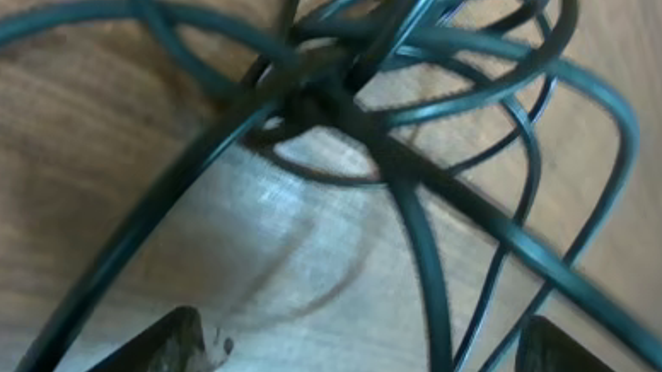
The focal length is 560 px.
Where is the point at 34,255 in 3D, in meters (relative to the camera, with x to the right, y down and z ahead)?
(-0.063, 0.015, 0.124)

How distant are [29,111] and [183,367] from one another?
6.1 centimetres

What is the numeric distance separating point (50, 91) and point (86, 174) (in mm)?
20

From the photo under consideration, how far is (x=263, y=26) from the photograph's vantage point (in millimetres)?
138

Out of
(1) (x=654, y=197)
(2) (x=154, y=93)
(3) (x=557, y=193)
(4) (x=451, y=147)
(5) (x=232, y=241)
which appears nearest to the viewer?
(2) (x=154, y=93)

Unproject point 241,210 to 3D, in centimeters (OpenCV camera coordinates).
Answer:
(-2.4, 0.7, 15.7)

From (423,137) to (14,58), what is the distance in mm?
131

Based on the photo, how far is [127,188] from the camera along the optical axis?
0.132 m

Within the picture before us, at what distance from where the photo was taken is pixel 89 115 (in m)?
0.120

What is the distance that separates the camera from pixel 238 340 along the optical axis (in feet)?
0.576

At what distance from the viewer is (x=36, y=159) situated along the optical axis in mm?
117

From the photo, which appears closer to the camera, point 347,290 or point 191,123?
point 191,123

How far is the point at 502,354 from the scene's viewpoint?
0.314 metres

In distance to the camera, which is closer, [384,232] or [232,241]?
[232,241]

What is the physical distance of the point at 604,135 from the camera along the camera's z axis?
0.307 metres

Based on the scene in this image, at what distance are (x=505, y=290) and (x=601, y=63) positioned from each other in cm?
12.8

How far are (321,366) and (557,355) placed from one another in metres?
0.144

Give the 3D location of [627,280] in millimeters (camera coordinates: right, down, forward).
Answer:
(244, 78, 446)

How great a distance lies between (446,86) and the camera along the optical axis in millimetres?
195

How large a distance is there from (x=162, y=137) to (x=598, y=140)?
0.255m

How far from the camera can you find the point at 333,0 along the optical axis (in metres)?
0.147

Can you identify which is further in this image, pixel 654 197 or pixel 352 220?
pixel 654 197

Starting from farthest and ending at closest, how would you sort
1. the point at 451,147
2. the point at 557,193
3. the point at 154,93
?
1. the point at 557,193
2. the point at 451,147
3. the point at 154,93
